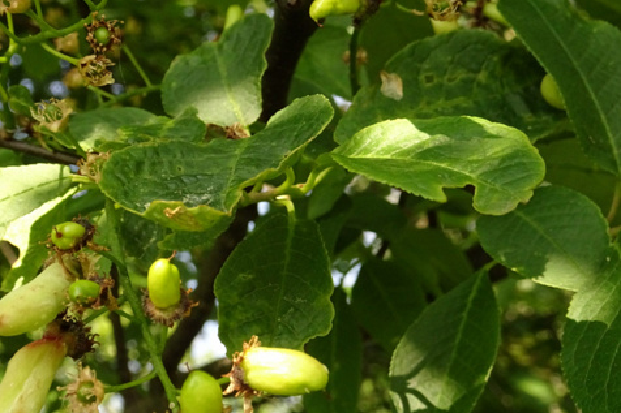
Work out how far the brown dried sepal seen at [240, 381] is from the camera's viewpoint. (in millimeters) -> ~240 mm
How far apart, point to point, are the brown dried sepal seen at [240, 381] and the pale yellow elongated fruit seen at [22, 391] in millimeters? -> ~43 mm
